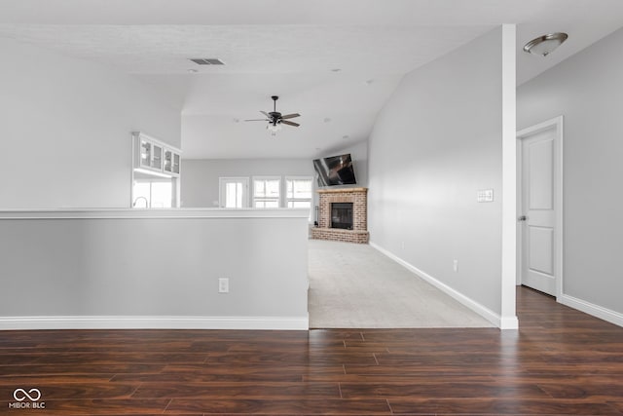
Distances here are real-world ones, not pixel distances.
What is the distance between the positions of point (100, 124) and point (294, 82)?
2939 mm

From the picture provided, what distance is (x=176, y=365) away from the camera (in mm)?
2133

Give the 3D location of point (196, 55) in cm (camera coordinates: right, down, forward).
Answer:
(-132, -175, 382)

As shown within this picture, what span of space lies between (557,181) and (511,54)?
1625 millimetres

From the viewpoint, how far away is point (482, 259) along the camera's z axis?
3186 millimetres

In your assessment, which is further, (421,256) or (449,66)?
(421,256)

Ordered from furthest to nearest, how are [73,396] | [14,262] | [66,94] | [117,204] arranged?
[117,204], [66,94], [14,262], [73,396]

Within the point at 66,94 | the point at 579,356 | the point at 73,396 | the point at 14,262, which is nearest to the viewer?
the point at 73,396

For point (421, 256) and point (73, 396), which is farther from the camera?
point (421, 256)

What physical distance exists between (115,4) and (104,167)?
2102 millimetres

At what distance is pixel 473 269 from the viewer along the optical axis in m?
3.35

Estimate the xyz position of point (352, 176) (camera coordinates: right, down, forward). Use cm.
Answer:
(124, -93, 997)

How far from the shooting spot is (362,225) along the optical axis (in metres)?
9.55

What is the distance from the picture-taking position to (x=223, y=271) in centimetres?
278

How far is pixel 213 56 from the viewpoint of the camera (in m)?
3.85

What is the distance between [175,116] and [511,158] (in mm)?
5240

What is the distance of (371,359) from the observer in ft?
7.28

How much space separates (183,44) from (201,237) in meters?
2.15

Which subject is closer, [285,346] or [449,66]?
[285,346]

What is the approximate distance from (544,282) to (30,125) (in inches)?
226

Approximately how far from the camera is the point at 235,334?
265cm

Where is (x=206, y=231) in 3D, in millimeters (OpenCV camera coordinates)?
(-874, 195, 2787)

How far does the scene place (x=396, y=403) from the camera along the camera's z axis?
1736 mm
